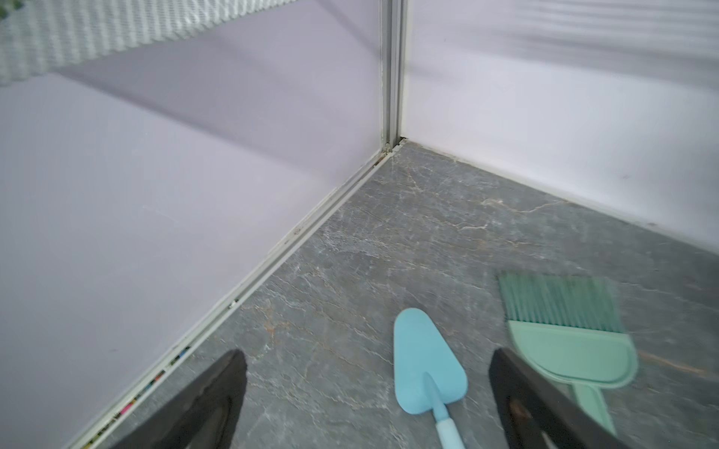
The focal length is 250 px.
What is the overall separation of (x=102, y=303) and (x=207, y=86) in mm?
239

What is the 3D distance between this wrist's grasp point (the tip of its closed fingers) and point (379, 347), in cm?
20.9

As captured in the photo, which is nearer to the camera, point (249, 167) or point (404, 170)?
point (249, 167)

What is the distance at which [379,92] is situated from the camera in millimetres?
513

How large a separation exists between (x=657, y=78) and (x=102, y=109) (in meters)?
0.596

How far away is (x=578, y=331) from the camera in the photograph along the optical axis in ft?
0.912

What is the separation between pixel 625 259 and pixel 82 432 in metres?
0.666

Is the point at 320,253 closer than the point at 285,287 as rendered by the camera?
No

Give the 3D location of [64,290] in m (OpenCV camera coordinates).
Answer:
(-0.277, 0.060, 0.234)

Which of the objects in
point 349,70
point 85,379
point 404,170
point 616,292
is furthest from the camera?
point 404,170

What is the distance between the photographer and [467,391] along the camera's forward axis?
0.256m

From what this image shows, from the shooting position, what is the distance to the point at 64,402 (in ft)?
0.865

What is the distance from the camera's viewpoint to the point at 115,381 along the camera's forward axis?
28.9 centimetres

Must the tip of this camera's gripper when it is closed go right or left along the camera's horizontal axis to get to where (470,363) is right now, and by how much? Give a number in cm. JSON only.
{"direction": "right", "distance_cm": 11.5}

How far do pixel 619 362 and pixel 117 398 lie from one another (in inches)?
21.04

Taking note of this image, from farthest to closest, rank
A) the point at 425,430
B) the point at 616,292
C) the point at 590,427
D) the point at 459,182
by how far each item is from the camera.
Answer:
the point at 459,182
the point at 616,292
the point at 425,430
the point at 590,427

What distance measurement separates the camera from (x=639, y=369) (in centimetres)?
26.0

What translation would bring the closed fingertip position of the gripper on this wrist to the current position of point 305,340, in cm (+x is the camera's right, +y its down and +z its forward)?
(-6.7, 8.0, 20.1)

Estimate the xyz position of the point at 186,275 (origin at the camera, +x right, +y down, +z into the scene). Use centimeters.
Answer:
(-22.4, 6.5, 32.0)

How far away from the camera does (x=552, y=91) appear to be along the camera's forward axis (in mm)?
379

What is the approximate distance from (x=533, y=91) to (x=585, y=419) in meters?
0.454

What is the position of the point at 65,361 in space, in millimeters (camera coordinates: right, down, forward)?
(-299, 132, 254)

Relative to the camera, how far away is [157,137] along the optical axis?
0.813 feet

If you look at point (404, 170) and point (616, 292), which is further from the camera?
point (404, 170)

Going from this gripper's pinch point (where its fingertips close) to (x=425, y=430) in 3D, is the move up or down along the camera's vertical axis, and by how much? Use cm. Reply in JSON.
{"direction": "down", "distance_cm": 13.5}

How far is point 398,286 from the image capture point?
0.332 meters

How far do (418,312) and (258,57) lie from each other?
335 millimetres
